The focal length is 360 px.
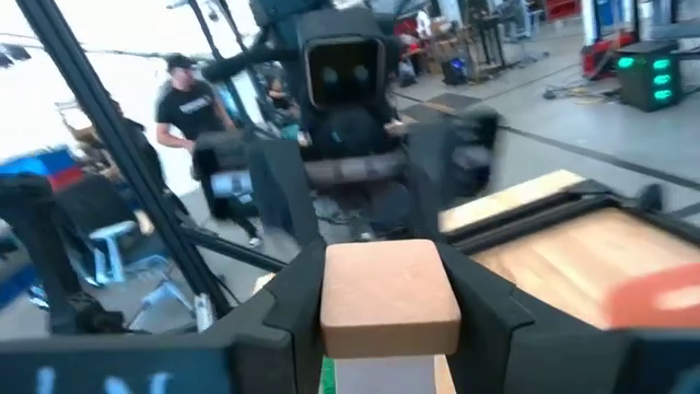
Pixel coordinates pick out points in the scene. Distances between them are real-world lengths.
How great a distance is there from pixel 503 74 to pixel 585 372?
243.84 inches

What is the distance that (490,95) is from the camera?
4.71 meters

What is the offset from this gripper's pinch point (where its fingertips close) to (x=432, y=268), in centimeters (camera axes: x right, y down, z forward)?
(1.0, 0.0, -2.3)

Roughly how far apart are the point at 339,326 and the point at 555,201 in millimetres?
675

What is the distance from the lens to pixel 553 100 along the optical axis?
3792mm

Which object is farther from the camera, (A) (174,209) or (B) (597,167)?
(B) (597,167)

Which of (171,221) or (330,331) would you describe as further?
(171,221)

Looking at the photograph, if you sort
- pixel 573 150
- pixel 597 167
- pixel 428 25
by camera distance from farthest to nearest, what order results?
pixel 428 25, pixel 573 150, pixel 597 167

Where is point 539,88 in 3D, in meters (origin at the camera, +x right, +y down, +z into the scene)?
(2.378, -1.326, 4.340)

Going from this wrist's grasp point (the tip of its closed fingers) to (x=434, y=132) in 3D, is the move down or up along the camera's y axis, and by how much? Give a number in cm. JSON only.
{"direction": "up", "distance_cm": 5.3}

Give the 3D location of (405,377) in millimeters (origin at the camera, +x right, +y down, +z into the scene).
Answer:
(13, 42, 81)

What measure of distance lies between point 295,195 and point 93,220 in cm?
248.8

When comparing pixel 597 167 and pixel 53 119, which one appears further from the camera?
pixel 53 119

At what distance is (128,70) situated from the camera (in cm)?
387.4

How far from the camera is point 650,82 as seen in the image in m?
2.73

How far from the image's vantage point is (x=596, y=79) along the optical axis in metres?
3.78

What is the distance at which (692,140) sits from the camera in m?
2.20

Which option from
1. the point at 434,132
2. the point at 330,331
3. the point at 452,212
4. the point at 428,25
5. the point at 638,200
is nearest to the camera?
the point at 330,331

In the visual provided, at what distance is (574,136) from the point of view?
2.84m

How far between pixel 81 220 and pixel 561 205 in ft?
8.09

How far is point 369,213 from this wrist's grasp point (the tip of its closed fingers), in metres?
0.11

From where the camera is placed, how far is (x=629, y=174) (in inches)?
82.73

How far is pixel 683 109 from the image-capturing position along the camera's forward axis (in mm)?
2603

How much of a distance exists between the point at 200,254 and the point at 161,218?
0.285ft

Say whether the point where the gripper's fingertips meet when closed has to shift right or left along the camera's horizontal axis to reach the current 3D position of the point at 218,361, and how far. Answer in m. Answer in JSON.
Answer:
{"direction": "left", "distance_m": 0.023}

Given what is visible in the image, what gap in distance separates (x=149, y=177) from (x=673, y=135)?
309.7 centimetres

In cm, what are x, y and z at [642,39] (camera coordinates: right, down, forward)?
(277.6, -146.0, 328.3)
